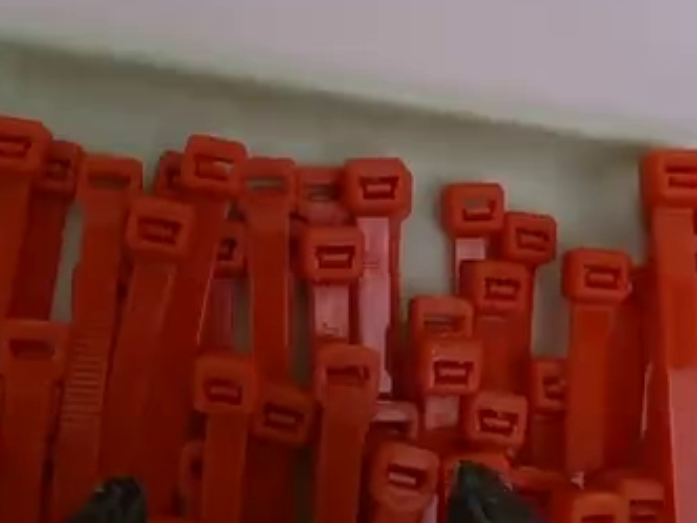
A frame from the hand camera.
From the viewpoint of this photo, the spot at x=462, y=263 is 132 mm away.
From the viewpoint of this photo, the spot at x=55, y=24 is 126 mm away.
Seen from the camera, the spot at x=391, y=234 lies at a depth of 129 mm.
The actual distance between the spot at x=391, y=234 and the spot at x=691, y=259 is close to 45 mm.
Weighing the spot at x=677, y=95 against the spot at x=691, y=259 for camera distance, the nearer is the spot at x=691, y=259.
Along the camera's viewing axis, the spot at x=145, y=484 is 116 mm out.
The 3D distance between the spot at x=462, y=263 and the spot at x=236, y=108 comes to 43 mm.
